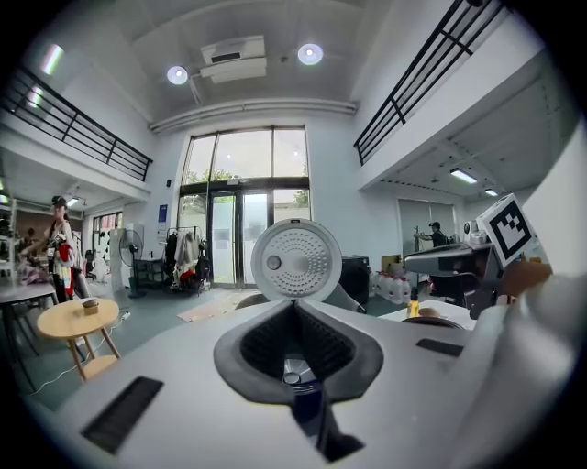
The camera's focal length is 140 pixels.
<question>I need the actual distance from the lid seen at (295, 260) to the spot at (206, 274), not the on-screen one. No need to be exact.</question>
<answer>~4.3 metres</answer>
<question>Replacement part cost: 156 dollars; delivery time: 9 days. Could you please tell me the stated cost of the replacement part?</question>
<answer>156 dollars</answer>
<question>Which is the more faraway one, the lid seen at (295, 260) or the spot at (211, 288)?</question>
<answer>That's the spot at (211, 288).</answer>
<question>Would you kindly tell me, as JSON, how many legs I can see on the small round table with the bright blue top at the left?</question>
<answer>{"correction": "The small round table at the left has a light wood-coloured top, not a bright blue one.", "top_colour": "light wood"}</answer>
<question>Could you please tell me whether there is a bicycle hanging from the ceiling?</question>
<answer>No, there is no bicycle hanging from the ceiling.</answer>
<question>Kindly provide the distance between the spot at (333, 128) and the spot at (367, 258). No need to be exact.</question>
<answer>About 4.6 metres apart.</answer>
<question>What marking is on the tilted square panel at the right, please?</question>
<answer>A black-and-white square marker pattern</answer>
